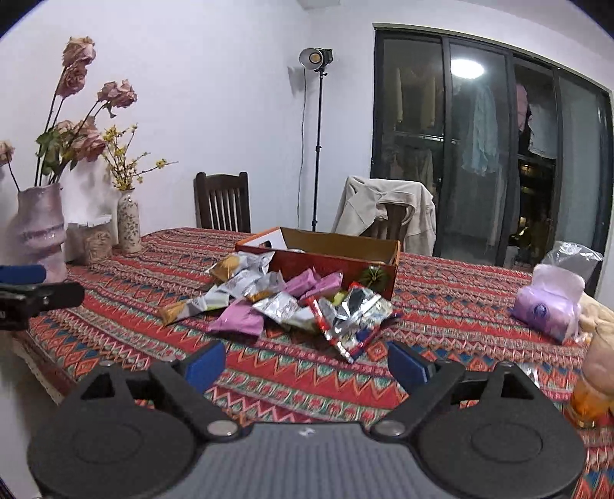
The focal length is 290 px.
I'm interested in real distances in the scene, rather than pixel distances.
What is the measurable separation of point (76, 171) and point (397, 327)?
3.007 ft

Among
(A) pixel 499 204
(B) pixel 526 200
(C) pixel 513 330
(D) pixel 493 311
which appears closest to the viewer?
(C) pixel 513 330

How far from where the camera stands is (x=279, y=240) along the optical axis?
2.498 feet

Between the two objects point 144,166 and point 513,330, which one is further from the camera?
point 144,166

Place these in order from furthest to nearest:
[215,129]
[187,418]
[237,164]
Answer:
1. [237,164]
2. [215,129]
3. [187,418]

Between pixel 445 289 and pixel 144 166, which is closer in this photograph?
pixel 445 289

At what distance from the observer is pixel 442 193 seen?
1.968 metres

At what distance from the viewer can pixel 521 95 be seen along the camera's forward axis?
166.7 cm

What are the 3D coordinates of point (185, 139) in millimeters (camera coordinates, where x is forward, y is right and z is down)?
(1008, -513, -571)

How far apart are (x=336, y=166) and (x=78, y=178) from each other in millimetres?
1754

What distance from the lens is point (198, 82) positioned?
0.971 metres

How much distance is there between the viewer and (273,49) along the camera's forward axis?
4.665 ft

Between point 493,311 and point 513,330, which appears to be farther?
point 493,311

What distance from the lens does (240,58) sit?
1.169 meters

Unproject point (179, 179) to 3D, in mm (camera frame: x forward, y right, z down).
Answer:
(1033, -529, -399)

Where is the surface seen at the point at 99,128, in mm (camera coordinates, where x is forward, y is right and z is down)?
(619, -651, -464)

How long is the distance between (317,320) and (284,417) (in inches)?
5.62

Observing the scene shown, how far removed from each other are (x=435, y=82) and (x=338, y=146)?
3.420 ft

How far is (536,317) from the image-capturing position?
0.392 meters

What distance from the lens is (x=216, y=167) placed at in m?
1.243

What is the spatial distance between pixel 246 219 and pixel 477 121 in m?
2.165

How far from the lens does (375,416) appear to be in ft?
0.819

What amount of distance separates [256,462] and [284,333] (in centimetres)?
35.1
